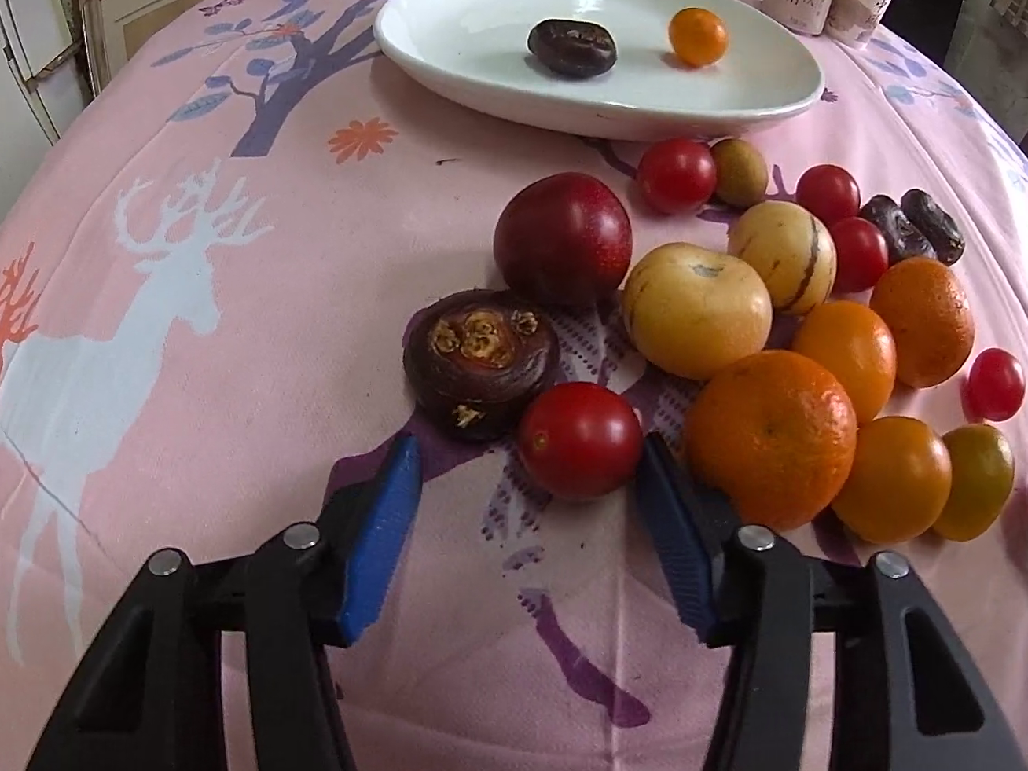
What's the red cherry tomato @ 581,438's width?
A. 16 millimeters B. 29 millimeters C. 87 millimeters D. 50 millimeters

B. 29 millimeters

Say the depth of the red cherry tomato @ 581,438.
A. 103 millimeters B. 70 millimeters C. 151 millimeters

A. 103 millimeters

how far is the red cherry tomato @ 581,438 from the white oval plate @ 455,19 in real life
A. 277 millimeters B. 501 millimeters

A. 277 millimeters

